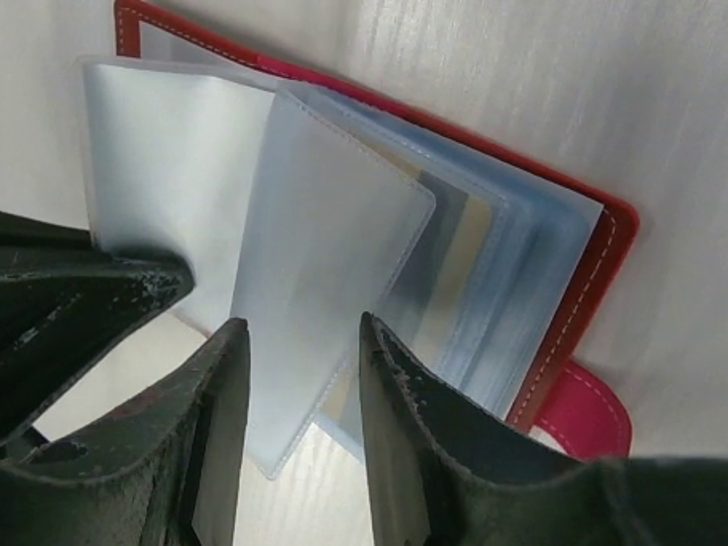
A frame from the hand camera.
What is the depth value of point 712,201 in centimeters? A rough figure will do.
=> 12 cm
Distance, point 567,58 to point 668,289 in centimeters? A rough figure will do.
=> 5 cm
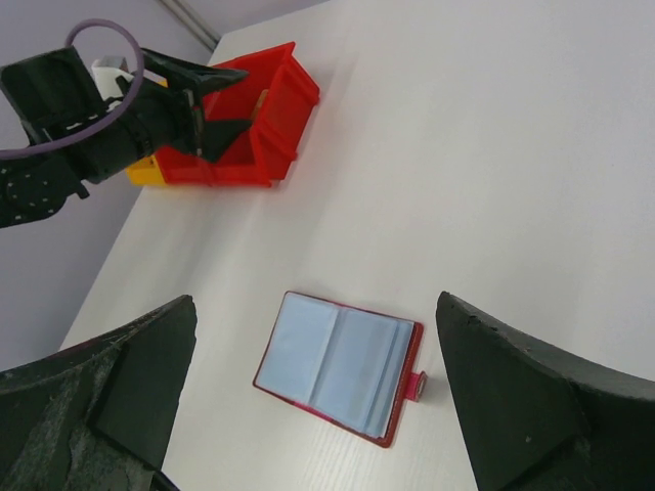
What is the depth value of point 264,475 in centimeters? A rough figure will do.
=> 37 cm
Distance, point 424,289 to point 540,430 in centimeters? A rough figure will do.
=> 28 cm
